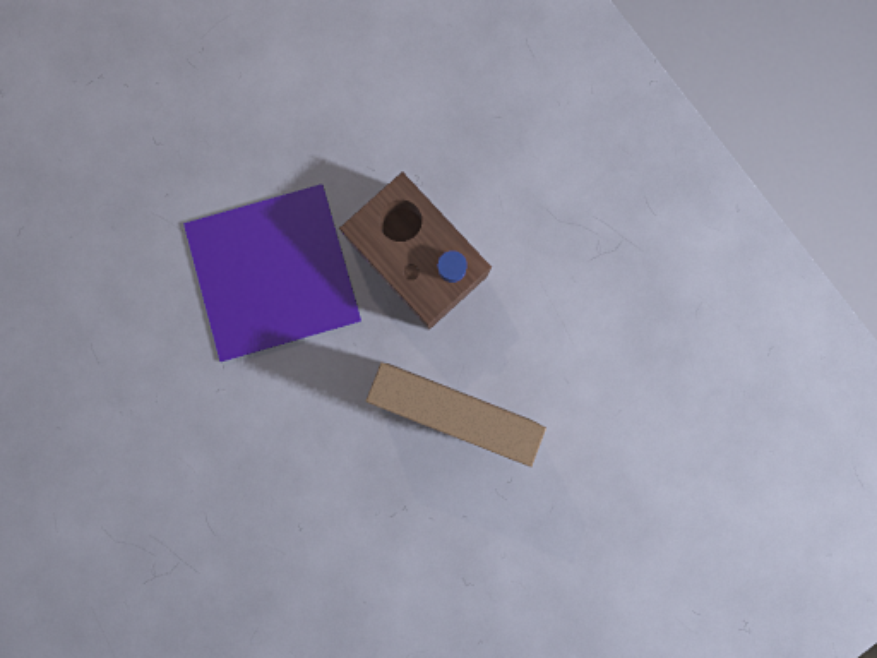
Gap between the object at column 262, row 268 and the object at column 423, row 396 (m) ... 0.032
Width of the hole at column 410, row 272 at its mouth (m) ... 0.009
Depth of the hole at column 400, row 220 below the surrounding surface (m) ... 0.019
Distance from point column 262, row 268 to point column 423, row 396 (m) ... 0.139
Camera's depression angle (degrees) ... 86
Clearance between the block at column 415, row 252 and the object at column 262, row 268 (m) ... 0.006
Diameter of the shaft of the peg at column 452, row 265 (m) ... 0.016
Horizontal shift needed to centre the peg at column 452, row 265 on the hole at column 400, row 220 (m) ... 0.040
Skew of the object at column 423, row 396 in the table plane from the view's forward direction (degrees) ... 66
